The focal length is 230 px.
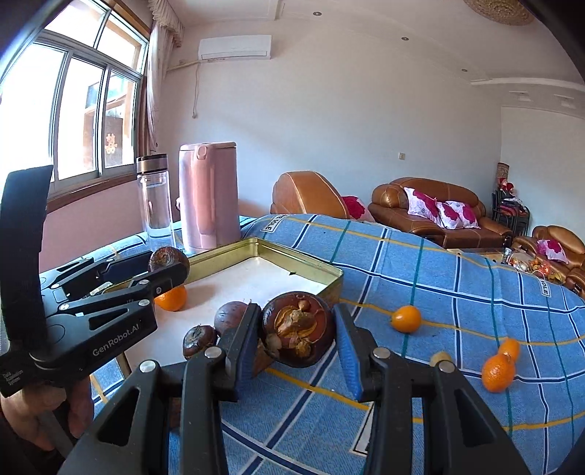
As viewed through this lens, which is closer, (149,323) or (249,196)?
(149,323)

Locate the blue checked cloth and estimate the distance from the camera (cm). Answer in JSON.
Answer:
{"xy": [457, 278], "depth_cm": 30.7}

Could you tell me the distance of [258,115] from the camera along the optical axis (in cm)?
209.5

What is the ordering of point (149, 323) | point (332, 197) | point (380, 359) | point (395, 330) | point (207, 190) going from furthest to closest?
point (332, 197) → point (207, 190) → point (395, 330) → point (149, 323) → point (380, 359)

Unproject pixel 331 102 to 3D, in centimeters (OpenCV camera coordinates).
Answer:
(41.7, -170.4, 212.9)

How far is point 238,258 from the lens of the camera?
1.297ft

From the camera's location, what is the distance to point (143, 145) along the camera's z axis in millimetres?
1618

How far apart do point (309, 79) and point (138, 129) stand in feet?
6.189

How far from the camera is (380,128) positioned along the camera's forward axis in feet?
7.588

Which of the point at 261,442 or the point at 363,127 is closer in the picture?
the point at 261,442

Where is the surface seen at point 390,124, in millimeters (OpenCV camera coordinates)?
(1195, -1595, 2301)

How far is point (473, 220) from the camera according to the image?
2200 millimetres

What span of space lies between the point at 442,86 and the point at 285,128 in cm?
251.6

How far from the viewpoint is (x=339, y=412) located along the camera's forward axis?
15.7 centimetres

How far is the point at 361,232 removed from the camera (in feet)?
1.393

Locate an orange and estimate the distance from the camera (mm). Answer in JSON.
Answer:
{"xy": [171, 298], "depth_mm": 255}

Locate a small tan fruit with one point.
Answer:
(441,356)

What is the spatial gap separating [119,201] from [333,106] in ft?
7.723

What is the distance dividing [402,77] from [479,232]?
7.306 ft

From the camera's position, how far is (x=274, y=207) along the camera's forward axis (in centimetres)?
213.3
